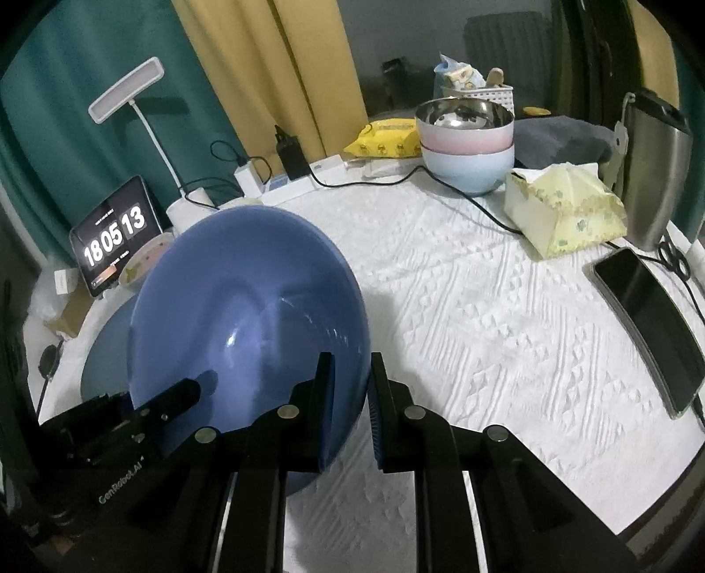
Estimate the distance between the camera and the bowl at pixel [246, 318].
=> 20.0 centimeters
Distance, the bowl at pixel [246, 318] to the tissue pack at pixel [563, 212]?
=> 27.3 centimeters
Along the viewing direction, how far away is the tissue pack at pixel [563, 212]?
=> 16.6 centimeters
how much behind the spot at [543, 143] is the spot at [233, 95]
=> 7.9 centimeters
Which one is deeper in the image, the spot at [352, 175] or the spot at [472, 296]?
=> The spot at [352, 175]
